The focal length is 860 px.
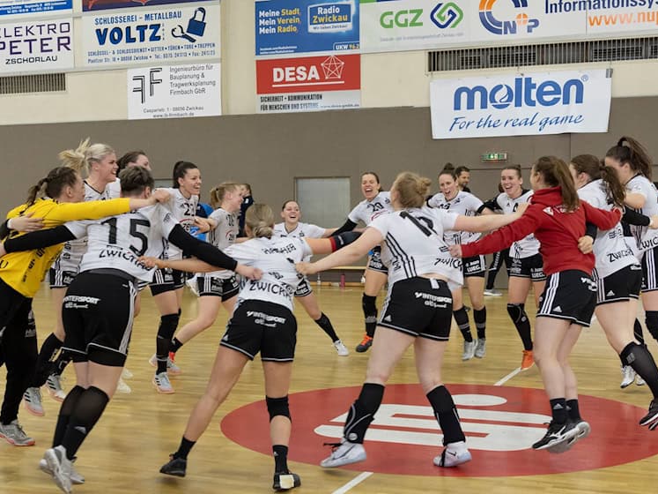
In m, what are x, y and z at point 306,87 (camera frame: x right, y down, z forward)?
(-0.42, -3.05, 16.57)

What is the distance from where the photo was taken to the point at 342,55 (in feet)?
53.3

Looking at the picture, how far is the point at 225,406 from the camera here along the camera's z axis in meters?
6.37

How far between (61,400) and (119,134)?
11.8 meters

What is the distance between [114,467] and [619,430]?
3.17m

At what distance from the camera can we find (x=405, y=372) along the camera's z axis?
756 centimetres

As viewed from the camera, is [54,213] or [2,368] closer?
[54,213]

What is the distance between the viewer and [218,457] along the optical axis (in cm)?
504

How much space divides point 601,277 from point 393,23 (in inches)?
439

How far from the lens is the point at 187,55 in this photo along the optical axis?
17.1m

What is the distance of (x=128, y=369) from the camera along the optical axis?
789 cm

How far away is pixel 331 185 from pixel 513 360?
29.2 ft

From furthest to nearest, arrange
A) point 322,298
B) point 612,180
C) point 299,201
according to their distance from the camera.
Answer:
point 299,201, point 322,298, point 612,180

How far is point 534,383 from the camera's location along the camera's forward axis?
23.6 feet

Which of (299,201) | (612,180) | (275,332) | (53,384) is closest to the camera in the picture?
(275,332)

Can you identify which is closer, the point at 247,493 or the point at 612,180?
the point at 247,493

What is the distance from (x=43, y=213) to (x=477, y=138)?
11.9m

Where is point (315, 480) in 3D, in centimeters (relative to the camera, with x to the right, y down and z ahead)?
(-7, 123, 455)

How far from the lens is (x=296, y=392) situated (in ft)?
22.4

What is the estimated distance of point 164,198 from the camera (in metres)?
4.41

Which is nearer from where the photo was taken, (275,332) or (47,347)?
(275,332)

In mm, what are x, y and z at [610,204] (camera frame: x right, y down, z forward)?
(1820, -276, 5648)

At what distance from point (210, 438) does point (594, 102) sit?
11.5 meters
